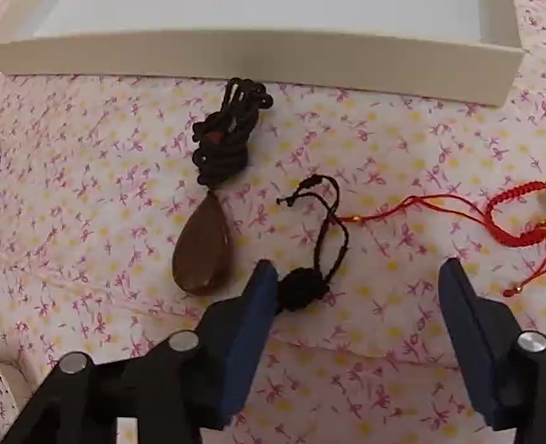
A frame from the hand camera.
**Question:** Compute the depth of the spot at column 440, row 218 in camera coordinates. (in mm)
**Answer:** Estimated at 133 mm.

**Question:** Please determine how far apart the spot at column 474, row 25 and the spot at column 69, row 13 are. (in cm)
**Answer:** Looks like 28 cm.

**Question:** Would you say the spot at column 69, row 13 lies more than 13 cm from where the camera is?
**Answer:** yep

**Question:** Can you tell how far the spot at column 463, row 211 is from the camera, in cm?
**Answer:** I'd estimate 13 cm.

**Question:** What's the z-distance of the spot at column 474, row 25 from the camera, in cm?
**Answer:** 16 cm or so.

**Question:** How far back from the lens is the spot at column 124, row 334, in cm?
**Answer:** Roughly 15 cm from the viewpoint.

